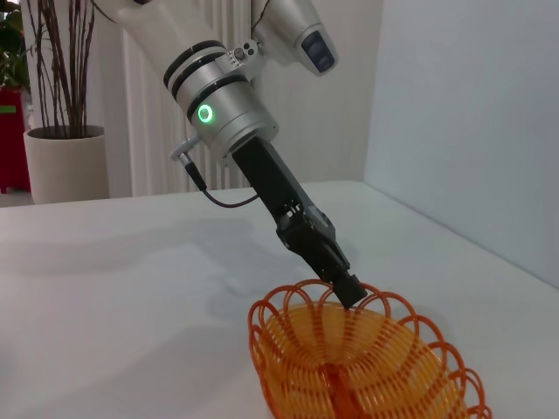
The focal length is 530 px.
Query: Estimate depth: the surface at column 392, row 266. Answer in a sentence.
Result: The distance between the lens and the surface at column 392, row 266 is 54.0 cm.
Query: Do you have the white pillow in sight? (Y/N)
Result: N
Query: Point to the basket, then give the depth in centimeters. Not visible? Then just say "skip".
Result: column 288, row 323, 37.3 cm
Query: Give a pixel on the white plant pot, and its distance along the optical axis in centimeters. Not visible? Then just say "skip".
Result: column 65, row 161, 208.5 cm
